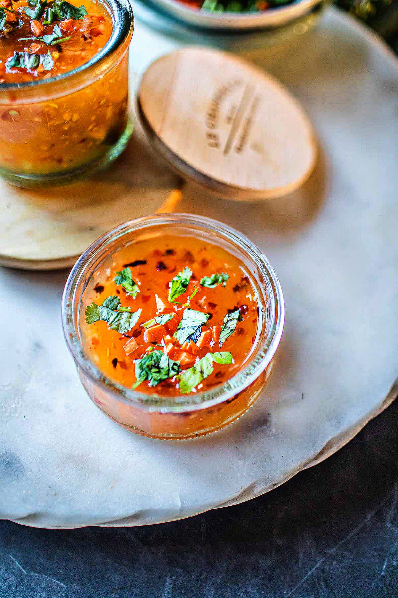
A string stretched from the glass jar of chili sauce at column 173, row 323 to the glass jar rim at column 179, row 399 would measure 3.1 cm.
From the camera's viewpoint, the closer of the wooden jar lid at column 226, row 124 and the small glass jar at column 176, row 406 is the small glass jar.
The distance from the camera to the glass jar rim at column 179, row 399 is 27.3 cm.
The estimated depth of the glass jar of chili sauce at column 173, row 323 from the camera is 29.2 cm.
When the spot at column 368, row 138 and the spot at column 149, row 446 are compared by distance to the camera, the closer is the spot at column 149, row 446.
A string stretched from the wooden jar lid at column 226, row 124 to the spot at column 368, row 138 would measure 7.4 cm.
The distance from the camera to the spot at column 0, row 118 comes out to 28.7 cm.
distance from the small glass jar at column 176, row 406 to the spot at column 0, row 118 is roughly 11.6 cm
